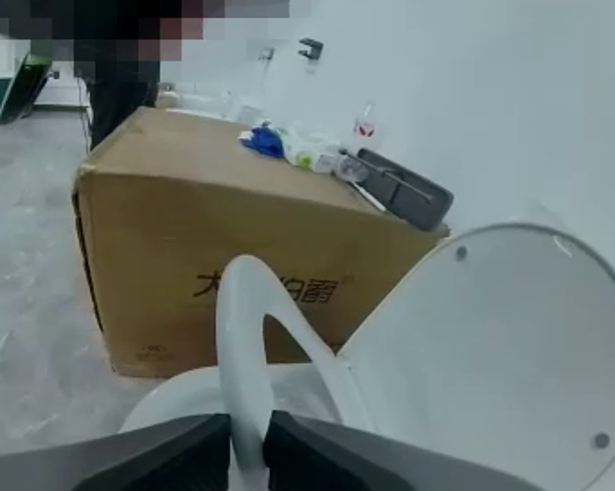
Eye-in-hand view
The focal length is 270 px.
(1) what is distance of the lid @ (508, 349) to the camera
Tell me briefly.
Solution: 27.9 centimetres.
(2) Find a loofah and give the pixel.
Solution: I don't see a loofah.
